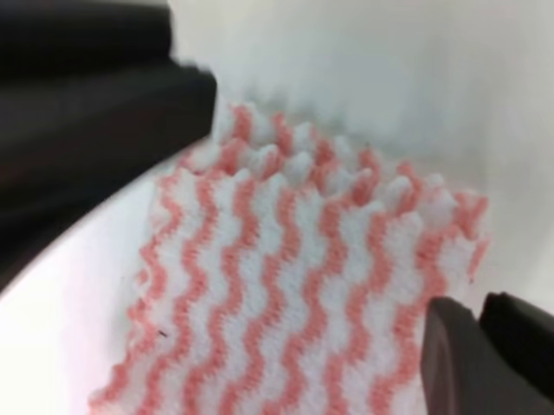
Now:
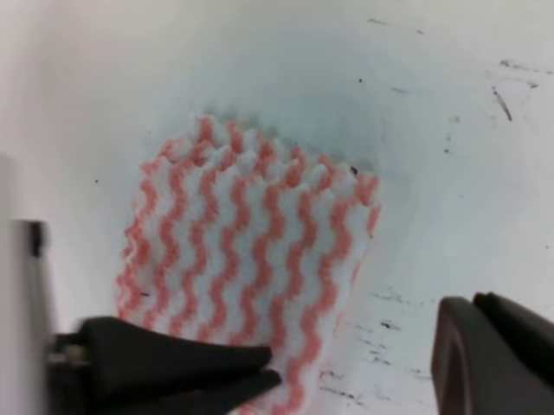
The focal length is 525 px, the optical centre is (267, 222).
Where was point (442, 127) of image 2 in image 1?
out of view
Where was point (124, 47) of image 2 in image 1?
out of view
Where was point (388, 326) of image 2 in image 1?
out of view
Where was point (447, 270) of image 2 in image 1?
out of view
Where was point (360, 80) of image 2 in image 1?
out of view
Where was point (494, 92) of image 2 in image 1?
out of view
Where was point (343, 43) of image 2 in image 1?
out of view
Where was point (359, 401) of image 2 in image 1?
out of view
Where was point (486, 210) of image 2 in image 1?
out of view
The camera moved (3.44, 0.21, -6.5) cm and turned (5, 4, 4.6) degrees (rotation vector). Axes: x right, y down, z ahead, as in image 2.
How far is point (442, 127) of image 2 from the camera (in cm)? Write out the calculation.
In image 1: out of view, so can't triangulate
Depth ≈ 20.7 cm
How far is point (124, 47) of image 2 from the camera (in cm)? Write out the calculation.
In image 1: out of view, so can't triangulate
Depth ≈ 24.9 cm
